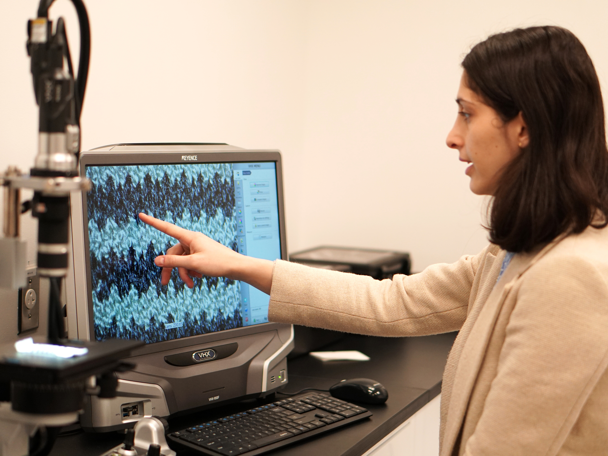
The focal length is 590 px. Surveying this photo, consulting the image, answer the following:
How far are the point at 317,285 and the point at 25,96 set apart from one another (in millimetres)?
699

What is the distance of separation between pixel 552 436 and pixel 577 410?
5 cm

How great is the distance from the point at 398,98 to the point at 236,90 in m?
0.66

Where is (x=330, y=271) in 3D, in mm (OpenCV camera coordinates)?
(56, 92, 1233)

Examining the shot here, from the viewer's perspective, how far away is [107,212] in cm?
109

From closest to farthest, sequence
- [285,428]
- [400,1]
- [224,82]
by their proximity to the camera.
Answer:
[285,428] < [224,82] < [400,1]

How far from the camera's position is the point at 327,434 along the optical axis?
1.11 m

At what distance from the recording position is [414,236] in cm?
223

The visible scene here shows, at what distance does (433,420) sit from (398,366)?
6.3 inches

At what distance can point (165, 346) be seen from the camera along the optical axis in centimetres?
114

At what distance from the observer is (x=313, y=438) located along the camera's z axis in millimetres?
1082

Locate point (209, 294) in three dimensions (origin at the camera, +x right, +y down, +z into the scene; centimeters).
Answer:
(-20, 14, 122)

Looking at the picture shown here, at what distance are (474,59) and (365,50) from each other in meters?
1.30

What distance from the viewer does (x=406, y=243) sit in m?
2.25

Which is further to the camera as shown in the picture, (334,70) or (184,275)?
(334,70)

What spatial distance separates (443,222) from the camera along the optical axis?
7.14ft

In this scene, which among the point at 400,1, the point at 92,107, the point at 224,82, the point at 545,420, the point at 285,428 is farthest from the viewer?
the point at 400,1

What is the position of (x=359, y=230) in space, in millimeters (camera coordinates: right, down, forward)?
(219, 8, 2315)

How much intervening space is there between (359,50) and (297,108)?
322mm

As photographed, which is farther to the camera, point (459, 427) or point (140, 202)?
point (140, 202)

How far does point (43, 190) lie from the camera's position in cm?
66

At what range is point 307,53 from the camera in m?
2.30
